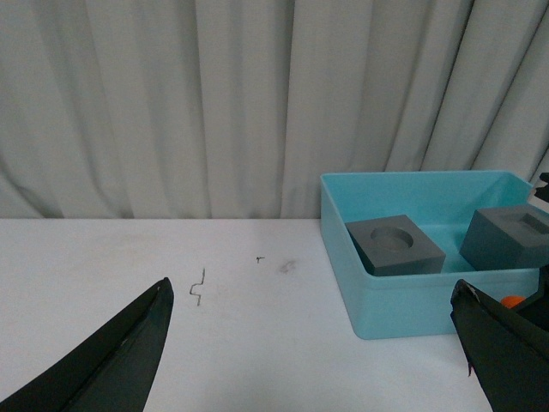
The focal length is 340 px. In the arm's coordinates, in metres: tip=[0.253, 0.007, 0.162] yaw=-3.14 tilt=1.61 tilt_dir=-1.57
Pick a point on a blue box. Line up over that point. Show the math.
Blue box: at (369, 300)
Going straight down, the gripper lands: below the picture
Error right in the picture: about 0.095 m
Error up in the picture: about 0.187 m
Picture right, in the arm's axes = (cos(yaw), sin(yaw)) = (cos(-3.14), sin(-3.14)) = (-1.000, -0.002)
Picture up, in the arm's axes = (-sin(yaw), cos(yaw)) = (0.002, -1.000)
Move = error right * picture right + error up * picture up = 0.095 * (-1.000, -0.002) + 0.187 * (0.002, -1.000) = (-0.095, -0.187) m
New position = tip + move = (0.253, 0.007) + (-0.095, -0.187) = (0.158, -0.180) m
Distance to move = sqrt((-0.095)^2 + (-0.187)^2) = 0.210 m
Lined up before the move (within 0.02 m)? 0.210 >= 0.02, so no
